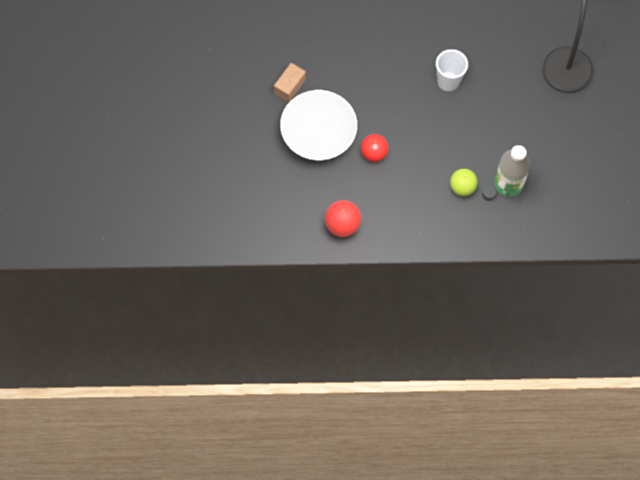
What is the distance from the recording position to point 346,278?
432.6cm

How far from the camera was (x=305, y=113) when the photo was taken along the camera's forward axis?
3.612 m

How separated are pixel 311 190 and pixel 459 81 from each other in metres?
0.419

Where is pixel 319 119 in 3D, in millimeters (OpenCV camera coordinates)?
(-1, -272, 3617)

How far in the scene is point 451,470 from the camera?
12.946ft

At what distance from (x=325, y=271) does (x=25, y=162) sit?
1.046 m

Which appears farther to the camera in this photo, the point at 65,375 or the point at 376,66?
the point at 65,375

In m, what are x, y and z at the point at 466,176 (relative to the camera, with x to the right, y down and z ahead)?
(0.321, -0.139, 3.518)

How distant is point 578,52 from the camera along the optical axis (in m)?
3.673

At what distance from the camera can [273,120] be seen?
3619 mm

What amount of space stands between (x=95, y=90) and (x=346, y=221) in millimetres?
665

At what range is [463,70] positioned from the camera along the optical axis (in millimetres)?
3604

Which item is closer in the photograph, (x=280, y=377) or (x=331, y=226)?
(x=331, y=226)

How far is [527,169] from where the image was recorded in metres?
3.444

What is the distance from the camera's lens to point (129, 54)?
12.049 ft

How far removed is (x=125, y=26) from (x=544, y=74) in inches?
38.13
